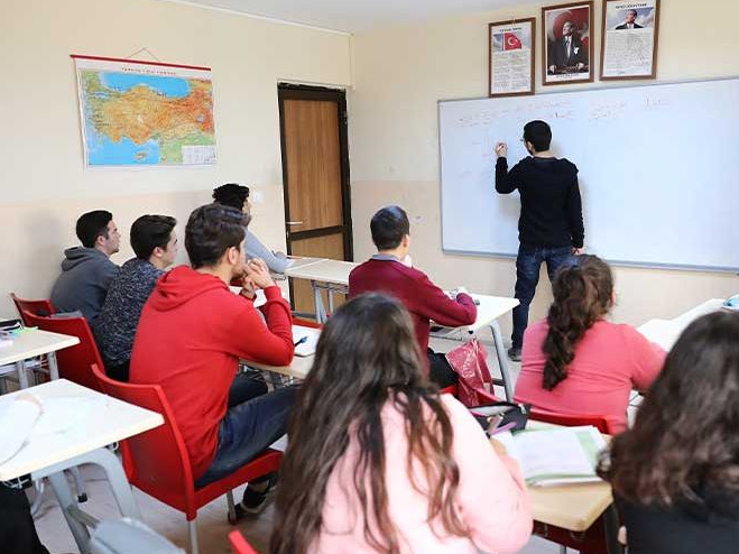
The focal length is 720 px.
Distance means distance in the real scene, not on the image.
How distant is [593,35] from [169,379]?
12.4 ft

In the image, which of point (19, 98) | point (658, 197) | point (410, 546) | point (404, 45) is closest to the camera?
point (410, 546)

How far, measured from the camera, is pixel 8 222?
391 centimetres

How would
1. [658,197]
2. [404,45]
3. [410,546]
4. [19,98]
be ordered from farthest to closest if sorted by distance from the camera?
[404,45] → [658,197] → [19,98] → [410,546]

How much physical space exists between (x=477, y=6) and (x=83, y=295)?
3272 millimetres

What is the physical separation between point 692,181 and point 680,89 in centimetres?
58

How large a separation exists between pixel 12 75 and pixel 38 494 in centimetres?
220

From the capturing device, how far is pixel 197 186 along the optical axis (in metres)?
4.86

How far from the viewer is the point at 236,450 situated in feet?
7.77

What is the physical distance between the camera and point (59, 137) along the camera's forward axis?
4099 mm

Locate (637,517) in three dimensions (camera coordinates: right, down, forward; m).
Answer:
(0.44, 0.40, 1.17)

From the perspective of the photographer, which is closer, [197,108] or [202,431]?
[202,431]

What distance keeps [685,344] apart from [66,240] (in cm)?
381

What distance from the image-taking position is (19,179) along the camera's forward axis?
3949 mm

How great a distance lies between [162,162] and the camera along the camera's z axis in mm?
4615

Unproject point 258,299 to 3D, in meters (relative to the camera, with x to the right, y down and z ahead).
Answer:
(-0.56, 0.12, 3.67)

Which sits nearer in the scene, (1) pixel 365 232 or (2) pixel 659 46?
(2) pixel 659 46

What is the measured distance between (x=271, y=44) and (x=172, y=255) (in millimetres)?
2552

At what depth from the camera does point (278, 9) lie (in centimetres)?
496

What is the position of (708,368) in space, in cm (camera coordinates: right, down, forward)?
(52, 14, 109)

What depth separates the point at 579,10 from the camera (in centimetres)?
474

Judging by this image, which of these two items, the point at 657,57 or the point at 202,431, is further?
the point at 657,57

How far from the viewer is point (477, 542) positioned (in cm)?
130
